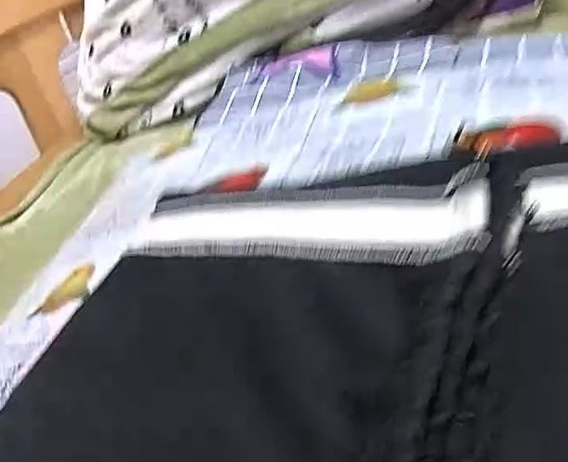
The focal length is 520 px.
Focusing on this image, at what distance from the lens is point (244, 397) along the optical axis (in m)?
0.214

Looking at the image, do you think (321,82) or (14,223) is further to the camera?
(14,223)

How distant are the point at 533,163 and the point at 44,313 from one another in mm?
394

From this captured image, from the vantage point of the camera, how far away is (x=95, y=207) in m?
0.600

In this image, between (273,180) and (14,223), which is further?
(14,223)

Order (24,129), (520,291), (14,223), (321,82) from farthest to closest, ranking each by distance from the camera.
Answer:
(24,129) → (14,223) → (321,82) → (520,291)

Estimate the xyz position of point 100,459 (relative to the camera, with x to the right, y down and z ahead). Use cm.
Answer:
(-9.0, 9.5, 21.2)

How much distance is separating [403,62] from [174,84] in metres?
0.374

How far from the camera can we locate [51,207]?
0.731m

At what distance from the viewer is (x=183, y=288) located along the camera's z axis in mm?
313

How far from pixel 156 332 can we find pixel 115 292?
81mm

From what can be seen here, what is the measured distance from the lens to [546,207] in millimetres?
242

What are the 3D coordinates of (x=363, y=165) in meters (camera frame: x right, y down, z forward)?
(0.059, -0.051, 0.399)

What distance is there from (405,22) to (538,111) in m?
0.351

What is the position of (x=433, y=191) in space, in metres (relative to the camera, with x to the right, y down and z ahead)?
(0.079, -0.023, 0.273)

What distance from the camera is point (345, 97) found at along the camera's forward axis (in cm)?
52.4

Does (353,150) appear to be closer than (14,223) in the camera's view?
Yes

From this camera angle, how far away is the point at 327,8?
67.6cm

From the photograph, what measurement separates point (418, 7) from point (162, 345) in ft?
1.934

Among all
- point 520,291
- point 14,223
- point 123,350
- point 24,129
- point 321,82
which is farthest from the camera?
point 24,129

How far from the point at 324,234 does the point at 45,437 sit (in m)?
0.189

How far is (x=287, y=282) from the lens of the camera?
0.899 ft

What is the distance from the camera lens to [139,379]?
9.95 inches
